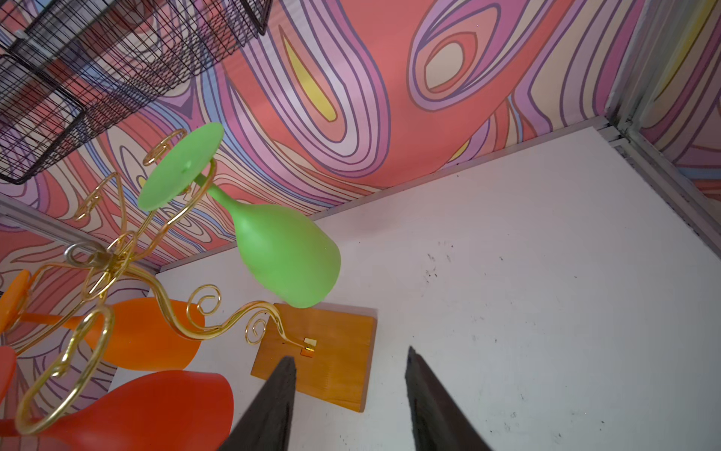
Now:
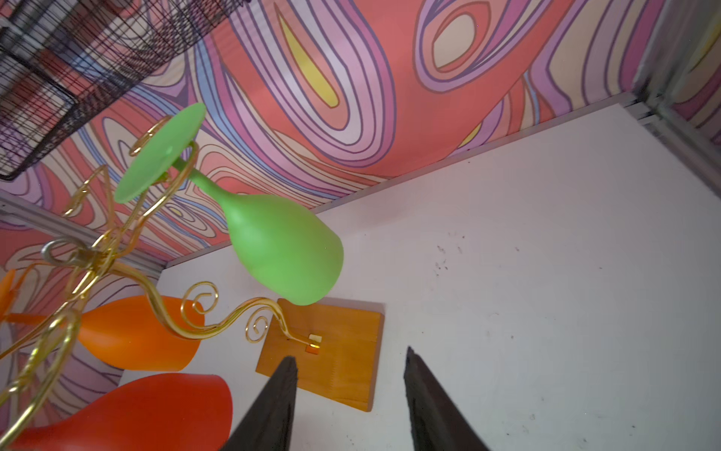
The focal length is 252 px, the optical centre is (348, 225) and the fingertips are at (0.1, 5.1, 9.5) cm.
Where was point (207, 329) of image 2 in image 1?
[210, 329]
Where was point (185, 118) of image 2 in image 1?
[203, 135]
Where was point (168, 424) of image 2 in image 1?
[175, 418]
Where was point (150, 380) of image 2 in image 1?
[157, 377]
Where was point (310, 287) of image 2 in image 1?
[310, 291]
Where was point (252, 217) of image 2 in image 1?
[259, 226]
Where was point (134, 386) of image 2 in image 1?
[141, 382]
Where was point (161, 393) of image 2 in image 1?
[167, 389]
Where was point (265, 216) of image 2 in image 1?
[271, 224]
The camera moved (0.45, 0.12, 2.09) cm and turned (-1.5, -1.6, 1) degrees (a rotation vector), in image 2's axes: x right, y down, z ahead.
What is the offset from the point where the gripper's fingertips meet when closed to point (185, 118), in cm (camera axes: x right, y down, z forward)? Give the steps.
Same point in image 1: (203, 135)
Lens distortion: small
Without the rotation = (203, 135) rotated by (1.5, 1.6, -1) degrees = (209, 131)
Shift in x = 209 - 185 = 24 px
Pixels from centre = 209 - 348 = -139 px
Depth = (focal length × move right - pixels from centre × move ahead) / shift = (252 × 0.45 - (-139) × 2.09) / 24 = (113.4 - (-290.51)) / 24 = 403.91 / 24 = 16.8 cm
Right of the camera ≈ -10.9 cm
Down from the camera ≈ -6.6 cm
Offset = (right, down, depth) - fingertips = (-10.9, -6.6, 16.8) - (0.1, 5.1, 9.5) = (-11.0, -11.7, 7.3) cm
Between the fingers? no
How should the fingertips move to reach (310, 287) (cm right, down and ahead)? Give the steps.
Same point in image 1: (310, 291)
Lens distortion: small
Without the rotation = (310, 291) rotated by (1.5, 1.6, -1) degrees = (318, 284)
Shift in x = 318 - 310 = 8 px, too small to triangulate
Depth ≈ 24.0 cm
Right of the camera ≈ -3.6 cm
Down from the camera ≈ 5.5 cm
Offset = (right, down, depth) - fingertips = (-3.6, 5.5, 24.0) - (0.1, 5.1, 9.5) = (-3.7, 0.4, 14.5) cm
Between the fingers? no
